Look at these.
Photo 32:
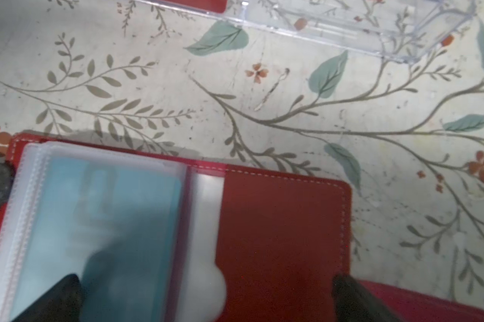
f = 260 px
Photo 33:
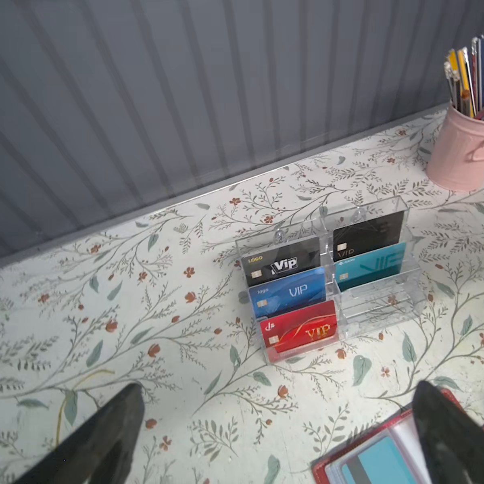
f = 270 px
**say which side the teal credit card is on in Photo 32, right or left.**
left

